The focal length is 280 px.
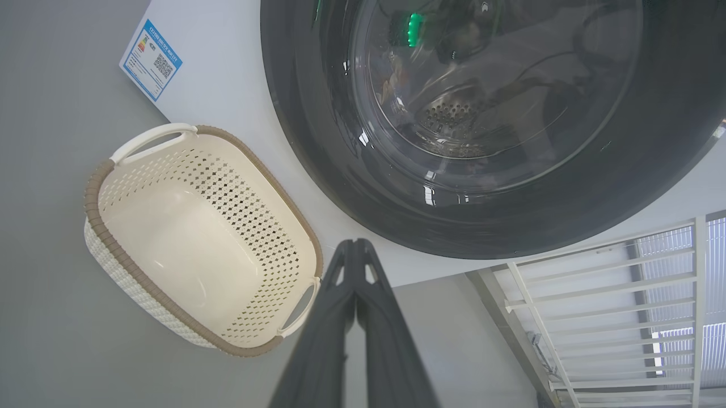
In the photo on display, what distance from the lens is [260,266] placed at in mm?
520

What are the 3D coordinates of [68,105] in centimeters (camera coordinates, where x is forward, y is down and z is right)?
(36.9, -13.1, -42.0)

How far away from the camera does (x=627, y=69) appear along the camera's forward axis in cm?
25.5

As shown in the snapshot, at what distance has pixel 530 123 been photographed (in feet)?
1.064

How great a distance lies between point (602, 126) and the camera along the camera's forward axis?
0.288 meters

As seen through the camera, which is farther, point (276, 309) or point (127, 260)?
point (276, 309)

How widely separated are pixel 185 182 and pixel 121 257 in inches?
9.02

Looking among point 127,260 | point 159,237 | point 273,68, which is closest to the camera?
point 127,260

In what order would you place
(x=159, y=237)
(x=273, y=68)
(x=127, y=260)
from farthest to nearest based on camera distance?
(x=159, y=237) > (x=273, y=68) > (x=127, y=260)

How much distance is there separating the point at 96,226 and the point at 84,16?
0.416 m

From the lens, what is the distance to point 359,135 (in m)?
0.370

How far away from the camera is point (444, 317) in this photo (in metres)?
1.110

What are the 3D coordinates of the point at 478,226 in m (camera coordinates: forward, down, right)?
(0.375, 0.041, 0.155)

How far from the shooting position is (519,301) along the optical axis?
1576 millimetres

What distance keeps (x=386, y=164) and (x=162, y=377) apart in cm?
41.6

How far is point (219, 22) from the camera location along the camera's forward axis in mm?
339

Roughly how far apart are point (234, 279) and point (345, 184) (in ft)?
0.916

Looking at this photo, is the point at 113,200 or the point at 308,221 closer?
the point at 113,200

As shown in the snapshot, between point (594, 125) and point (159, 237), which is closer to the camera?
point (594, 125)

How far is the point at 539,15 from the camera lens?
0.868 feet

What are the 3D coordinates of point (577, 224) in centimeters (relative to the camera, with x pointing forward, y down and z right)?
(32.9, 3.3, 25.9)

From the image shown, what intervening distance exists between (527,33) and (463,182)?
18.7 cm

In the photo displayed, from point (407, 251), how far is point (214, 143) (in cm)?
35.8
